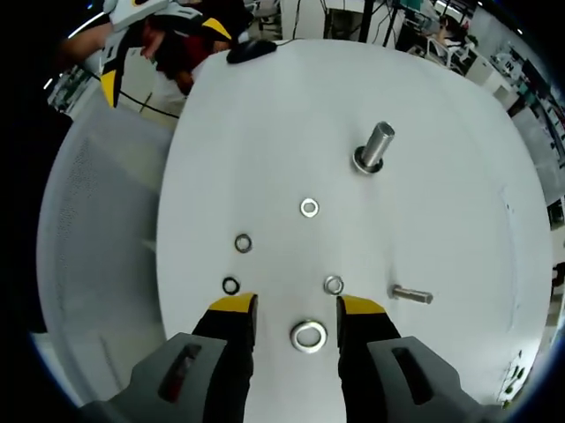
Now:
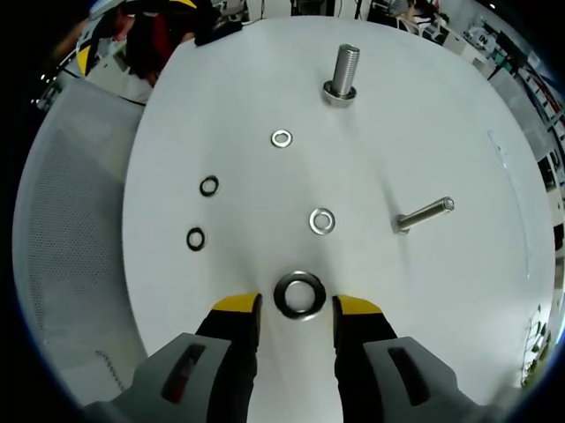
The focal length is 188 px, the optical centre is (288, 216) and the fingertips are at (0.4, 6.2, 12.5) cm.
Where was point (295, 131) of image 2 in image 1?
[321, 200]
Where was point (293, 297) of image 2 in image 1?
[303, 337]
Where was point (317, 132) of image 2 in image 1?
[341, 204]
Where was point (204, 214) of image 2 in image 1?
[238, 267]
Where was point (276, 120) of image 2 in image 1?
[305, 185]
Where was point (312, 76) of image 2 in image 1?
[343, 132]
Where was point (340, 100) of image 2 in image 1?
[366, 172]
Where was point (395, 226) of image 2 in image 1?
[390, 293]
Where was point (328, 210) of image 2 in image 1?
[340, 277]
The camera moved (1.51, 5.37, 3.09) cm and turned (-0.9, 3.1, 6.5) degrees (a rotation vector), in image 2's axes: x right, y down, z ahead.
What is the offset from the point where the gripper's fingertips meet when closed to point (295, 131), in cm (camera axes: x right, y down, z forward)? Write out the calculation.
Same point in image 1: (321, 200)
Lens distortion: too large to triangulate
Depth ≈ 15.5 cm
Right of the camera ≈ 0.6 cm
Down from the camera ≈ -7.6 cm
Offset = (right, down, depth) − fingertips = (0.6, -7.6, 15.5) − (0.4, 6.2, 12.5) = (0.2, -13.8, 3.0) cm
If I closed now, would that point be between the fingertips? no
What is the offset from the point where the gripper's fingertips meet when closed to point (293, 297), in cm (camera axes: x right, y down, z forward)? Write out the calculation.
Same point in image 1: (303, 337)
Lens distortion: too large to triangulate
Depth ≈ 12.2 cm
Right of the camera ≈ 0.3 cm
Down from the camera ≈ 5.7 cm
Offset = (right, down, depth) − fingertips = (0.3, 5.7, 12.2) − (0.4, 6.2, 12.5) = (-0.1, -0.5, -0.3) cm
If I closed now, would that point be between the fingertips? yes
